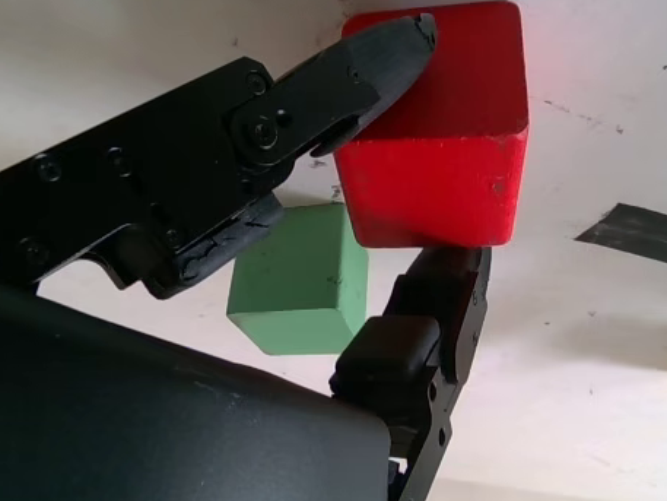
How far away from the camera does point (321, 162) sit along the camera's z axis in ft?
0.704

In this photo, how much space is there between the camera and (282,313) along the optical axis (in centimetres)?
21.6

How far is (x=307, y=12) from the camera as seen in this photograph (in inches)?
6.38

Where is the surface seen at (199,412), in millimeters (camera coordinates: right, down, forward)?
(-15, 19, 65)

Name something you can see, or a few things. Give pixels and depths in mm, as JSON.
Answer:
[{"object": "red block", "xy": [441, 116], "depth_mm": 135}]

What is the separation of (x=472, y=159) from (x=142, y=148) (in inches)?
3.13

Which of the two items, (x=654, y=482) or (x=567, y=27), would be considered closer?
(x=567, y=27)

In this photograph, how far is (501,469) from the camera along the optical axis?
25.72 inches

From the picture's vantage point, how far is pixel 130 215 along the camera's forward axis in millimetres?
83

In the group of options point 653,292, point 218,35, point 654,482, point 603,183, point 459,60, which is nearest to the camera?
point 459,60

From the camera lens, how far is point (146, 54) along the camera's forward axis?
0.590 ft

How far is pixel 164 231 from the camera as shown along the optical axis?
3.36 inches

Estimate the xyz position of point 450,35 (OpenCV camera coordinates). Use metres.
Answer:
(0.030, -0.055, 0.149)

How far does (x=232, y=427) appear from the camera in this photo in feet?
0.225

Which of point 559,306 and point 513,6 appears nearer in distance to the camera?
point 513,6

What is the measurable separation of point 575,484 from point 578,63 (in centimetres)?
67.1

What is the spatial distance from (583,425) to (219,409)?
48.8 centimetres

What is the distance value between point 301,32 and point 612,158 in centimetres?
11.6
